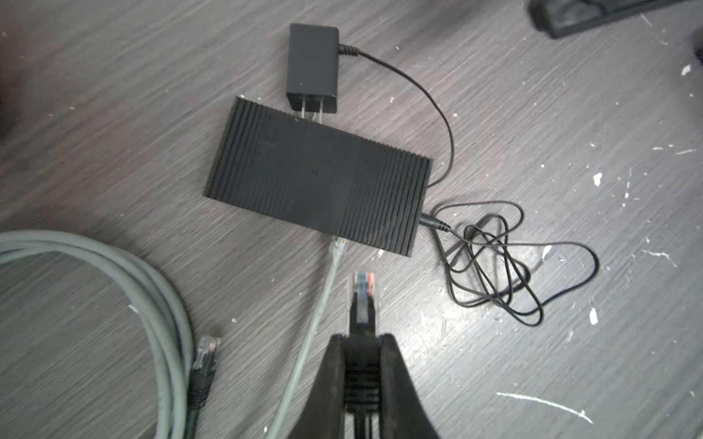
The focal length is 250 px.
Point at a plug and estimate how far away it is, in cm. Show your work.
Pixel: (313, 46)
Opposite edges: (288, 67), (338, 69)
Size in pixels = sqrt((338 - 288)^2 + (69 - 67)^2) = 50 px
True size ≈ 3.5 cm
Depth = focal length * true size / size in pixels = 250 * 3.5 / 50 = 17.5 cm
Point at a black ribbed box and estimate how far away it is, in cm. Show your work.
Pixel: (298, 171)
Opposite edges: (222, 147), (420, 209)
Size in pixels = sqrt((420 - 222)^2 + (209 - 147)^2) = 207 px
True size ≈ 13.8 cm
Depth = focal length * true size / size in pixels = 250 * 13.8 / 207 = 16.7 cm
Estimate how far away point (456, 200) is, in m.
0.198
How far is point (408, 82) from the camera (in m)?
0.204
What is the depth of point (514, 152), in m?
0.205
